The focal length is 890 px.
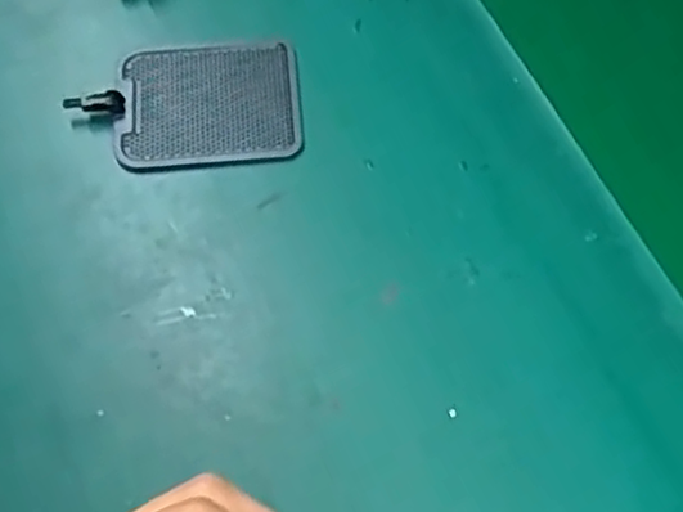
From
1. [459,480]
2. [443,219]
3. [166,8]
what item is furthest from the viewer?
[166,8]

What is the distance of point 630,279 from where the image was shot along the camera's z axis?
434 mm

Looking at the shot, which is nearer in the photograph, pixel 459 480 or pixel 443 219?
pixel 459 480

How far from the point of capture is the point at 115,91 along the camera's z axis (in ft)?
1.543

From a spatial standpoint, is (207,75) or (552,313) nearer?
(552,313)

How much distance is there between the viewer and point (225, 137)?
0.469m

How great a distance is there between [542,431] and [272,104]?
21.6 cm

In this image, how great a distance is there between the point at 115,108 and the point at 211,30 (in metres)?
0.072

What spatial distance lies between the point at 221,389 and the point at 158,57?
0.194 meters

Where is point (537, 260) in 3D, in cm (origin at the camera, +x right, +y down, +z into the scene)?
(9.7, 0.2, 44.2)

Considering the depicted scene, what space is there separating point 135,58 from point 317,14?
4.19 inches

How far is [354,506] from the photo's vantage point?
15.84 inches

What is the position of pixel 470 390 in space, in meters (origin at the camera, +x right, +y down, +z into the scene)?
(0.059, 0.061, 0.413)

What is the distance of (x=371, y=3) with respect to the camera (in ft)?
1.671

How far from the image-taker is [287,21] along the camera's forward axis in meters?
0.505

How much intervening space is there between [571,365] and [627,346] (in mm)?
28

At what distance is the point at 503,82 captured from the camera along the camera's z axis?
1.609 feet

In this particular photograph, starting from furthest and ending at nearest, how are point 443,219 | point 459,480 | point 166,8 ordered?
point 166,8 → point 443,219 → point 459,480

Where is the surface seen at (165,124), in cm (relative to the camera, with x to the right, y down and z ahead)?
(-9.5, -7.1, 47.2)

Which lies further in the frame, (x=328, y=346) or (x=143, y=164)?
(x=143, y=164)

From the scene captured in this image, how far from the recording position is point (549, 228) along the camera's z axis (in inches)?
17.68

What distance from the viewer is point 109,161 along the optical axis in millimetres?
464

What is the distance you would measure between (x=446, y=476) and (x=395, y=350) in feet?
0.199
